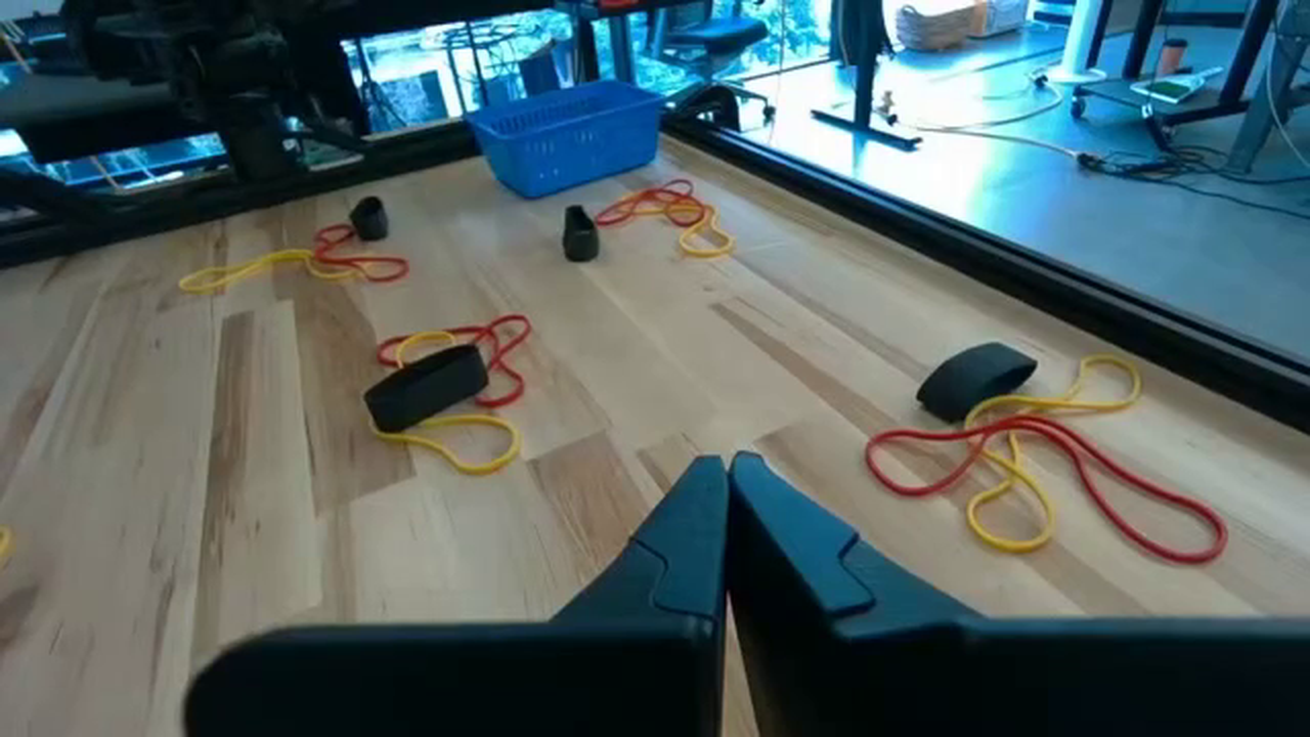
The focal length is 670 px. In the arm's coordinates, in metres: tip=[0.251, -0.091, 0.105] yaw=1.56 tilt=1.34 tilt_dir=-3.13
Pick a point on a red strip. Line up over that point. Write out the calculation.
Red strip: at (1026, 422)
Spot straight below the gripper: below the image
Offset right in the image ≈ 0.130 m
Offset up in the image ≈ 0.137 m
Image right, in the arm's axes = (cos(yaw), sin(yaw)) = (cos(1.56), sin(1.56)) = (0.011, 1.000)
Image up, in the arm's axes = (-sin(yaw), cos(yaw)) = (-1.000, 0.011)
Move = offset right × image right + offset up × image up = 0.130 × (0.011, 1.000) + 0.137 × (-1.000, 0.011) = (-0.136, 0.132) m
New position = tip + move = (0.251, -0.091) + (-0.136, 0.132) = (0.115, 0.041) m
Length of the move = √((-0.136)² + 0.132²) = 0.190 m
Lined up to begin with (within 0.02 m)? 0.190 ≥ 0.02, so no
